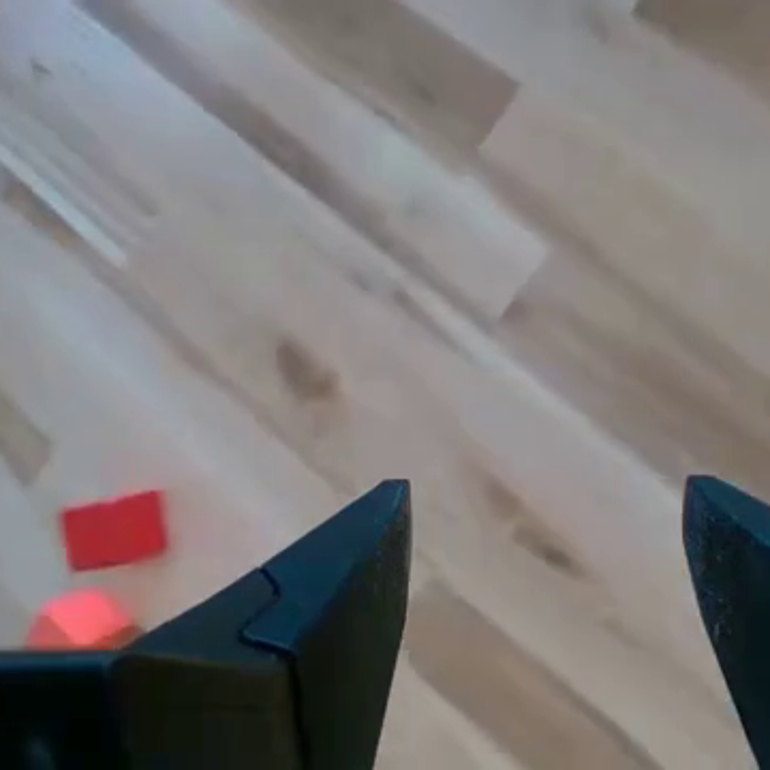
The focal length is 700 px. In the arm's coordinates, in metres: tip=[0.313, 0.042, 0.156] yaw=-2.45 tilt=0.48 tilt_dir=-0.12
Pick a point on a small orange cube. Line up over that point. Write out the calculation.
Small orange cube: at (84, 621)
Spot straight below the gripper: (665, 428)
Error right in the image ~ -0.261 m
Error up in the image ~ -0.096 m
Image right, in the arm's axes = (cos(yaw), sin(yaw)) = (cos(-2.45), sin(-2.45)) = (-0.770, -0.638)
Image up, in the arm's axes = (-sin(yaw), cos(yaw)) = (0.638, -0.770)
Move = error right * image right + error up * image up = -0.261 * (-0.770, -0.638) + (-0.096) * (0.638, -0.770) = (0.140, 0.240) m
Goal = tip + move = (0.313, 0.042) + (0.140, 0.240) = (0.453, 0.282) m
Distance to move = sqrt(0.140**2 + 0.240**2) = 0.278 m
Lined up before moving (within 0.02 m)? 0.278 >= 0.02, so no
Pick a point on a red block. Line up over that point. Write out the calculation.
Red block: at (114, 531)
Spot straight below the gripper: (665, 428)
Error right in the image ~ -0.250 m
Error up in the image ~ -0.054 m
Image right, in the arm's axes = (cos(yaw), sin(yaw)) = (cos(-2.45), sin(-2.45)) = (-0.770, -0.638)
Image up, in the arm's axes = (-sin(yaw), cos(yaw)) = (0.638, -0.770)
Move = error right * image right + error up * image up = -0.250 * (-0.770, -0.638) + (-0.054) * (0.638, -0.770) = (0.158, 0.201) m
Goal = tip + move = (0.313, 0.042) + (0.158, 0.201) = (0.471, 0.243) m
Distance to move = sqrt(0.158**2 + 0.201**2) = 0.256 m
Lined up before moving (within 0.02 m)? 0.256 >= 0.02, so no
